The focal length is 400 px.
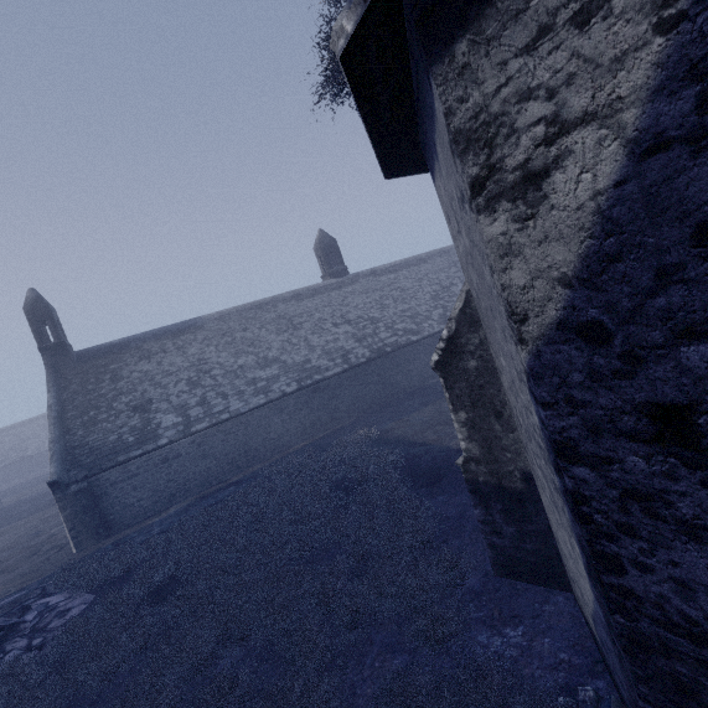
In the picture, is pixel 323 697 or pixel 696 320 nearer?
pixel 696 320

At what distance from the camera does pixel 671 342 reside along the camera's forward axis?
7.33 ft

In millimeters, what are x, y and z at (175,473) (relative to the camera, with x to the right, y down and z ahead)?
(-8570, 5702, 18964)

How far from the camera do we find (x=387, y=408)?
22.8 meters

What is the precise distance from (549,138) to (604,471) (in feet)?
7.46

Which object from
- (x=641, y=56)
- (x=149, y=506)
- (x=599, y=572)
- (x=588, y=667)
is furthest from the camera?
(x=149, y=506)

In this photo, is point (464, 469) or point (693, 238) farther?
point (464, 469)

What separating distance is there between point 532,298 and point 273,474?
16.0m

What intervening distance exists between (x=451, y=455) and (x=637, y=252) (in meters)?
11.7

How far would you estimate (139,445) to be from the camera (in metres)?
18.5

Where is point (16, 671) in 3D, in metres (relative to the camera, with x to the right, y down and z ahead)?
(-7.49, 7.04, 8.77)

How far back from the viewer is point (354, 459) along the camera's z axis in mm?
15221

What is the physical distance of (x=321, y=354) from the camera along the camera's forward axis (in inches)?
953

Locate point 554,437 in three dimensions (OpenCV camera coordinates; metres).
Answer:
(1.56, 0.65, 3.12)

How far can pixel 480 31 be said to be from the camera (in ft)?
8.33

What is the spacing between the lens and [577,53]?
2144 mm

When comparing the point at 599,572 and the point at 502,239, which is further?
the point at 599,572

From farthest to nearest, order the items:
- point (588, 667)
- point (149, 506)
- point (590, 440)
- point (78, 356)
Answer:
point (78, 356) → point (149, 506) → point (588, 667) → point (590, 440)

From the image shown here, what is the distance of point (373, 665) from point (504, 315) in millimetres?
6001

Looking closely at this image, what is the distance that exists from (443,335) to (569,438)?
361 cm

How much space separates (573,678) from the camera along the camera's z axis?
5057 mm

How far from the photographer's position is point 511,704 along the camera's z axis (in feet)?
15.7

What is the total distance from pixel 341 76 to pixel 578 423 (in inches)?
134
